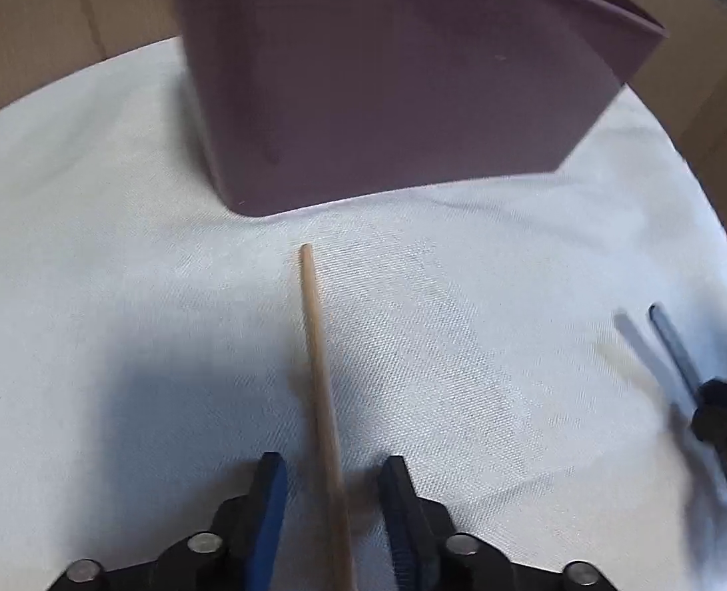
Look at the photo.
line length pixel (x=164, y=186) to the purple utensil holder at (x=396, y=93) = 0.104 metres
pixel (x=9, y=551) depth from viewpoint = 0.083 metres
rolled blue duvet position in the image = no rolled blue duvet in view
